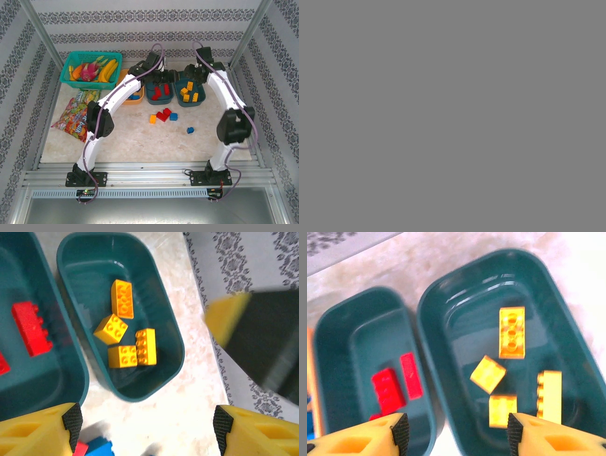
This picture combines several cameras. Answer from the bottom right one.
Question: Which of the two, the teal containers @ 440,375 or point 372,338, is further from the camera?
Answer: Point 372,338 lies farther out.

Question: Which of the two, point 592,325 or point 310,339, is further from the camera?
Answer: Point 310,339 lies farther out.

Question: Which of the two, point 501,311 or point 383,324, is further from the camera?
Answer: Point 383,324 lies farther out.

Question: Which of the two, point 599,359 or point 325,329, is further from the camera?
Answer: Point 325,329 lies farther out.

